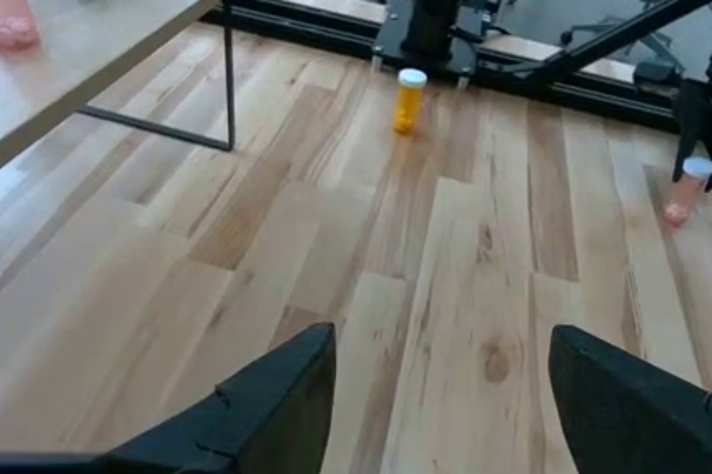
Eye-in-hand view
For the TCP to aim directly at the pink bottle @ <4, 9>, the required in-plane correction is 0.218 meters to the left and 0.082 meters up.
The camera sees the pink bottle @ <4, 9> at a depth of 0.276 meters.
